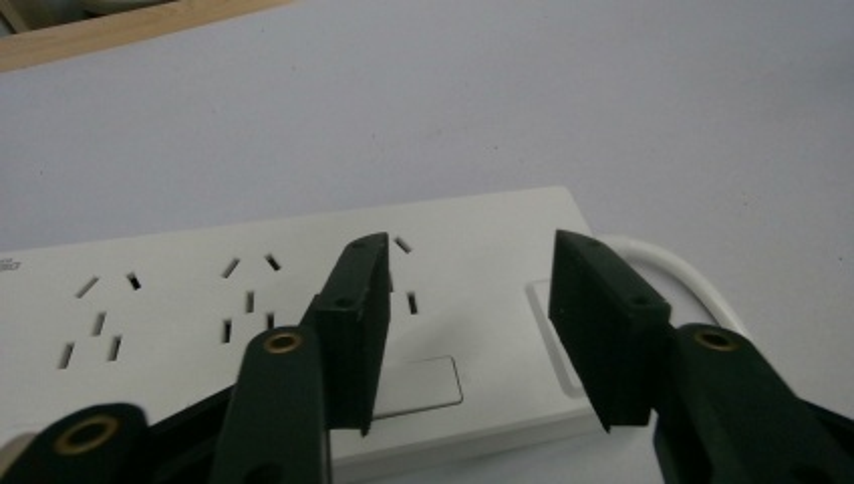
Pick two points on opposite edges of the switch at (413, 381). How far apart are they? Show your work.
Physical span ≈ 1.4 cm
Edges: (409, 361), (419, 411)
Apparent span = √((419 − 409)² + (411 − 361)²) = 51 px
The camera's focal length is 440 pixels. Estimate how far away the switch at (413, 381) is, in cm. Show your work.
Depth = focal length × physical span / apparent span = 440 × 1.4 / 51 = 12.1 cm
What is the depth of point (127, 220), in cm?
18.6
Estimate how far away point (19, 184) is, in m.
0.196
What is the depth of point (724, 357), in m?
0.064
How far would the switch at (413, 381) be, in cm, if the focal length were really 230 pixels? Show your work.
Depth = focal length × physical span / apparent span = 230 × 1.4 / 51 = 6.3 cm
